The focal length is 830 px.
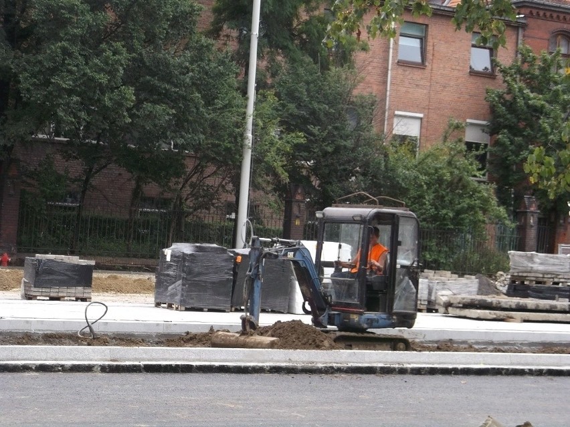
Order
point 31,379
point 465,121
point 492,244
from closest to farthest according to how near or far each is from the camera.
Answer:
point 31,379, point 492,244, point 465,121

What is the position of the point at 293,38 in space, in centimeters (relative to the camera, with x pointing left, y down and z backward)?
(-33, -699, -3297)

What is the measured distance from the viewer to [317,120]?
31016 mm

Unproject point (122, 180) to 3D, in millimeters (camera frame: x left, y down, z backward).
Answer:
(6226, -1258, -31750)

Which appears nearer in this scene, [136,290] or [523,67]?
[136,290]

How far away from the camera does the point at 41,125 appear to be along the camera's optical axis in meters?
25.3

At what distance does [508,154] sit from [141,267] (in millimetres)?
18042

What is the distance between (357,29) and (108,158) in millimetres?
20128

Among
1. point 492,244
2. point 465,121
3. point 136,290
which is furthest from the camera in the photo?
point 465,121

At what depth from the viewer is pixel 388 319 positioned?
42.8 feet

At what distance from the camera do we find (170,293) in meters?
17.9

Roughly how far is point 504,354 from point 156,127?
49.3ft

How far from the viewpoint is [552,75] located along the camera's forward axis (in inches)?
1416

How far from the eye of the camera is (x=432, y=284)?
74.5ft

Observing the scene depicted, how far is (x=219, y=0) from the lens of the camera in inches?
1248

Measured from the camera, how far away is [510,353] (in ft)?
42.5

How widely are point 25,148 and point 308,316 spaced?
13.4 m

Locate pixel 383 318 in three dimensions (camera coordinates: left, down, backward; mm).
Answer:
(-1541, 1651, -13008)

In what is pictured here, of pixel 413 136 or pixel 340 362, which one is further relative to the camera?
pixel 413 136

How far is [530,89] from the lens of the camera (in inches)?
1459

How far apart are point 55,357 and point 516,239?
26396mm

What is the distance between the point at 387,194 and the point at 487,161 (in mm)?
8563

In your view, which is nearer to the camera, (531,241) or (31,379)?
(31,379)
